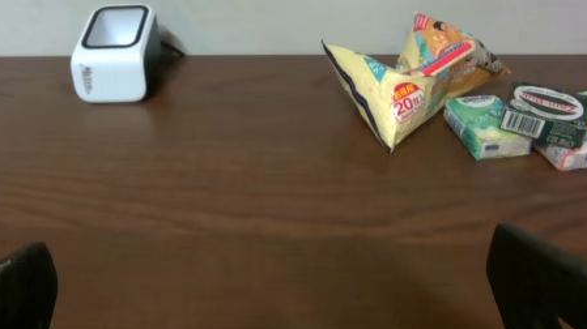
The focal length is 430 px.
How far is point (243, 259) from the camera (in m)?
0.308
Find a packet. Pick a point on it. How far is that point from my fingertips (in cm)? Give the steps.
Where the fingertips would meet: pixel (260, 273), depth ≈ 9.5 cm
Packet: pixel (472, 114), depth ≈ 41.0 cm
Ahead = object depth - fingertip depth = 41.0 - 9.5 = 31.5 cm
Right of the fingertips ≈ 20.5 cm
Down from the fingertips ≈ -3.9 cm
Distance = √(ahead² + right² + down²) = √(31.5² + 20.5² + (-3.9)²) = 37.8 cm
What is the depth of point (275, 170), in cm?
39.3
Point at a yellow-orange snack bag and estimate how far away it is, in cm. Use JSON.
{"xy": [446, 63], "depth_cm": 43.1}
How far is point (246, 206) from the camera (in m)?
0.353
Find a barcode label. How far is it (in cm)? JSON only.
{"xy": [522, 124], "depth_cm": 37.4}
